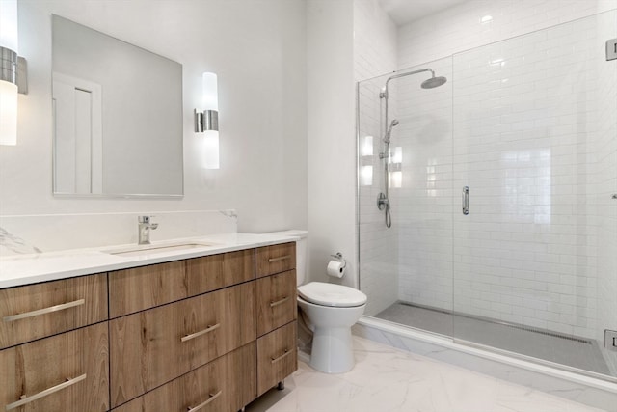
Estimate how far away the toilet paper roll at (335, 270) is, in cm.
237.1
